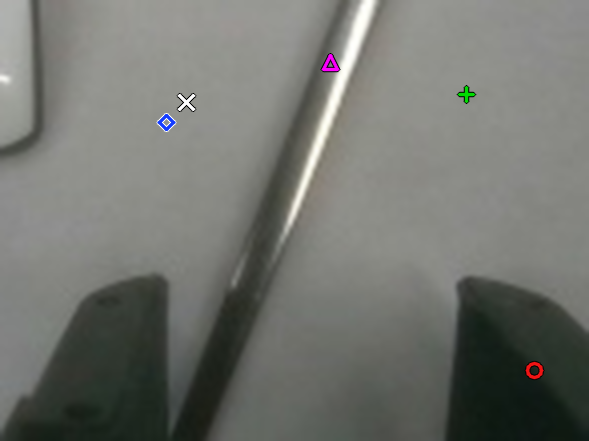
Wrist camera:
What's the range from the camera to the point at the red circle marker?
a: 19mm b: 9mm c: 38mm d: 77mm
d: 77mm
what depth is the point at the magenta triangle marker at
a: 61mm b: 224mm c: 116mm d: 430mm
c: 116mm
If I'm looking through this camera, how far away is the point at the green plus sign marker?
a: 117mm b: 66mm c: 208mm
a: 117mm
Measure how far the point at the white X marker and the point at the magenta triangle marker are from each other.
20mm
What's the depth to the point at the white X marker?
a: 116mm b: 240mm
a: 116mm
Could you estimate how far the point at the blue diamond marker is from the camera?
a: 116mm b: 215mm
a: 116mm
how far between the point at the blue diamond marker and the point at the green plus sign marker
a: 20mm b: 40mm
b: 40mm
